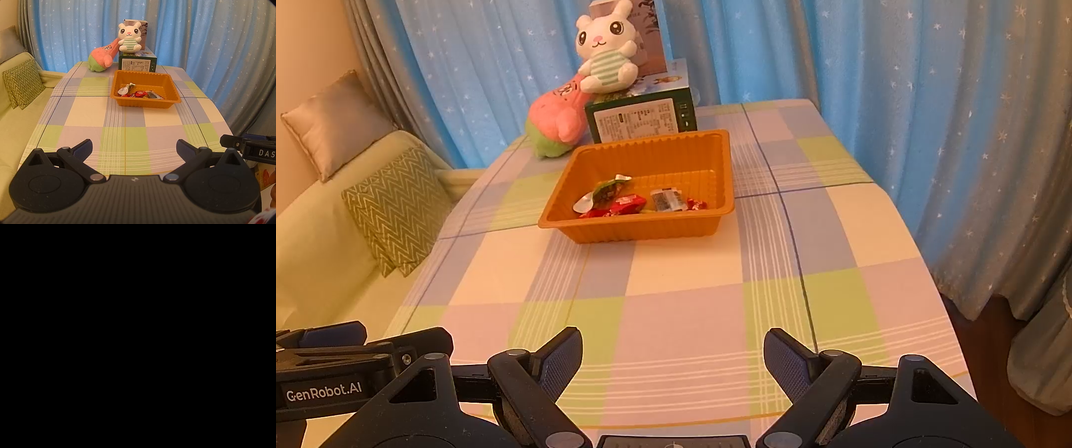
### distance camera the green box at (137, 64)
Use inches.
Maybe 25.8 in.

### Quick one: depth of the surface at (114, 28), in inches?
Around 34.0 in.

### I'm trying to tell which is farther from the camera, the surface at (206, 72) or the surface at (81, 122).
That would be the surface at (206, 72).

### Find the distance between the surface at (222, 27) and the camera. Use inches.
24.8 in or so.

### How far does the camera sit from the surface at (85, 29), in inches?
I'd say 33.5 in.

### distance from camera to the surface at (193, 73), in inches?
39.6 in or so.

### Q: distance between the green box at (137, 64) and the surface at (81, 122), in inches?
approx 16.3 in

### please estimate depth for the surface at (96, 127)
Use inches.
It's 16.8 in away.

